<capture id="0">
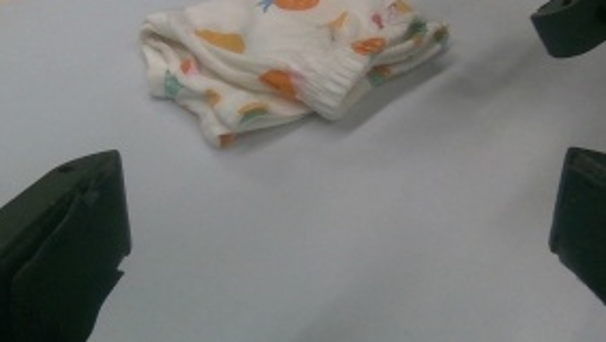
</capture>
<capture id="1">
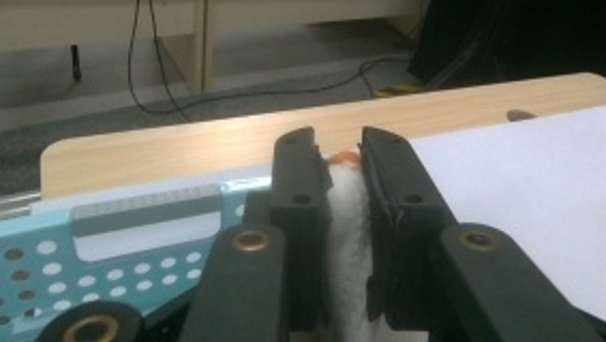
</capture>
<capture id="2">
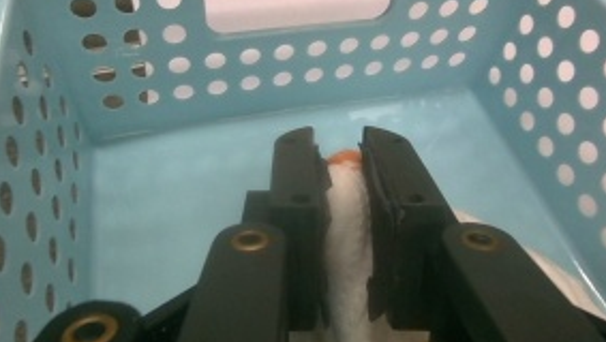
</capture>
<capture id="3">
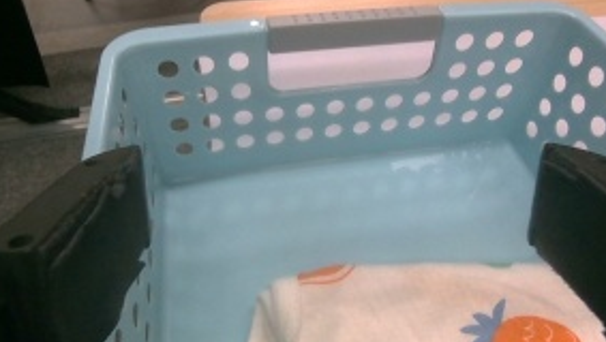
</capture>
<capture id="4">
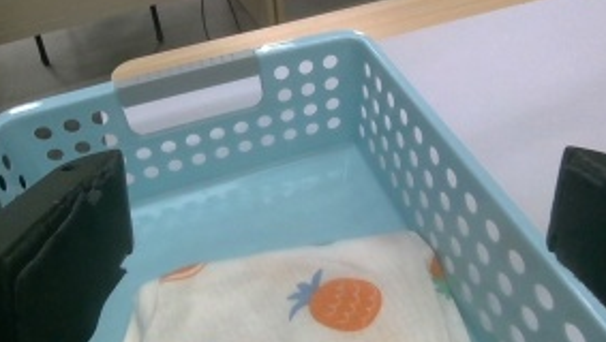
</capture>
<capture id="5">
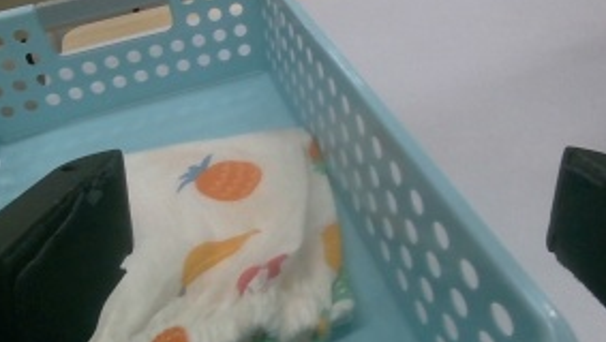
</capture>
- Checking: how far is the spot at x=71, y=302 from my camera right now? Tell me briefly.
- 7.2 cm from the camera.
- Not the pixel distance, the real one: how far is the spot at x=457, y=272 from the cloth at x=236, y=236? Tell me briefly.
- Around 11.2 cm, point to point.
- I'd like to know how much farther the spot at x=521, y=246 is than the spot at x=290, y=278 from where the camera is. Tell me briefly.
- Approximately 3.1 cm.
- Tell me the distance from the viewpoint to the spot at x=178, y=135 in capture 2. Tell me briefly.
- The depth is 21.2 cm.
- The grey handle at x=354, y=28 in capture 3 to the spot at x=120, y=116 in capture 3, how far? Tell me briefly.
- Just about 10.3 cm.
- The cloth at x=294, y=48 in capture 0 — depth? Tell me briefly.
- The camera is 24.9 cm from the cloth at x=294, y=48 in capture 0.
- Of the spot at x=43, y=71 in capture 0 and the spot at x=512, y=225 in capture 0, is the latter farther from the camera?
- No
